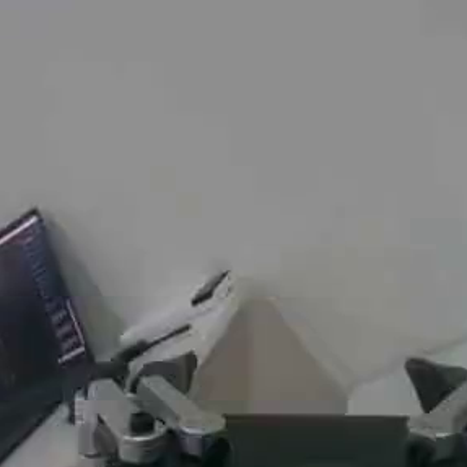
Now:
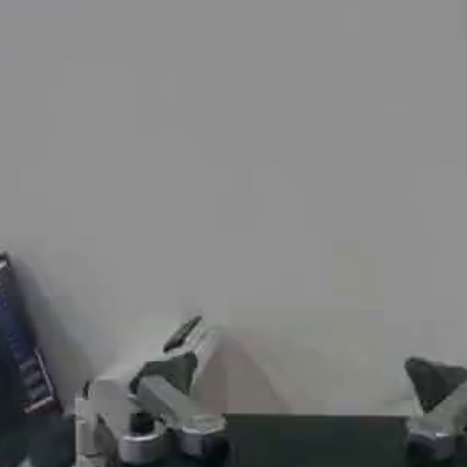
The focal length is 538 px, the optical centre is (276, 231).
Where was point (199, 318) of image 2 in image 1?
[228, 271]
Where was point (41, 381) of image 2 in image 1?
[73, 332]
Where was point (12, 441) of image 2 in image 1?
[45, 389]
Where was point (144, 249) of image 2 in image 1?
[171, 205]
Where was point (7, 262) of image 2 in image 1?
[38, 217]
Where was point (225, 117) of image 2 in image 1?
[253, 71]
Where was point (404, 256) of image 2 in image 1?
[432, 212]
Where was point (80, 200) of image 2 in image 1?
[109, 156]
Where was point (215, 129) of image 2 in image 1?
[243, 83]
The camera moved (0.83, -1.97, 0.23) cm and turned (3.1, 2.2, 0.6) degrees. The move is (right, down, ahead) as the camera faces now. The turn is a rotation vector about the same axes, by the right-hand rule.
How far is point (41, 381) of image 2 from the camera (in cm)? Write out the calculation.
Same point in image 1: (73, 332)
Lens distortion: small
Without the rotation = (73, 332) rotated by (-3.1, -2.2, -0.6) degrees = (48, 367)
Disparity in y = 367 - 381 = -14 px
Pixels from centre = 367 - 231 = 136 px
Depth = (focal length · move down - pixels from centre · move ahead) / disparity = (538 · (-1.97) - 136 · 0.23) / (-14) = (-1059.86 - 31.28) / (-14) = -1091.14 / (-14) = 77.9 cm
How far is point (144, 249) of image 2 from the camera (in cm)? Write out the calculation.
Same point in image 1: (171, 205)
Lens distortion: small
Without the rotation = (171, 205) rotated by (-3.1, -2.2, -0.6) degrees = (149, 235)
Disparity in y = 235 - 249 = -14 px
Pixels from centre = 235 - 231 = 4 px
Depth = (focal length · move down - pixels from centre · move ahead) / disparity = (538 · (-1.97) - 4 · 0.23) / (-14) = (-1059.86 - 0.92) / (-14) = -1060.78 / (-14) = 75.8 cm
